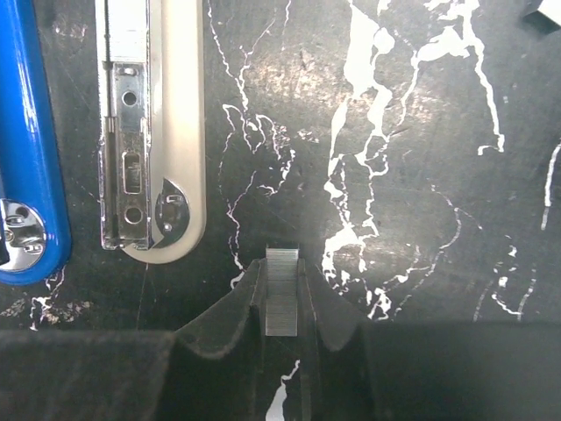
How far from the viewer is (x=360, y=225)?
0.156 metres

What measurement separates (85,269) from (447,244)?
0.151 metres

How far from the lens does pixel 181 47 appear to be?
0.443ft

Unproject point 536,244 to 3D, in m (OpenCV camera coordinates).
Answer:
(0.109, 0.014, 0.158)

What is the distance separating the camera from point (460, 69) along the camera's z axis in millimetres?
145

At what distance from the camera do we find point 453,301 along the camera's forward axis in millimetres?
162

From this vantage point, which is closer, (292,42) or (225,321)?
(225,321)

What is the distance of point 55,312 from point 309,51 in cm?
14.9

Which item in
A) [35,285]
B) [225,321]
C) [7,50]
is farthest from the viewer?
[35,285]

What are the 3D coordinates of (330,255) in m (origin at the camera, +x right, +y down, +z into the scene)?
(0.021, 0.019, 0.158)

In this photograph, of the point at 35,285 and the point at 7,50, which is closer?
the point at 7,50

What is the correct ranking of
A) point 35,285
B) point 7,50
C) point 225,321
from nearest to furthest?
point 225,321
point 7,50
point 35,285

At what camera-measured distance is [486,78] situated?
0.479ft

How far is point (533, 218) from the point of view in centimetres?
15.6

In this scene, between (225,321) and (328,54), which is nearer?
(225,321)

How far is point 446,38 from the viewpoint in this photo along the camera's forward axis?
143mm

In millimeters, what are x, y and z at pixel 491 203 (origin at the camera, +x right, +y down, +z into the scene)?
(88, -3, 155)

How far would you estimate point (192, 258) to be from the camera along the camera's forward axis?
0.158m

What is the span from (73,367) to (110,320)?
144 mm

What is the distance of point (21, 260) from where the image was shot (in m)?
0.149

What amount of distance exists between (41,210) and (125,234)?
0.161ft

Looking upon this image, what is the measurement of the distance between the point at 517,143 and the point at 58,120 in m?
0.182

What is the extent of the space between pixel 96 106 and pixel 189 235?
61mm
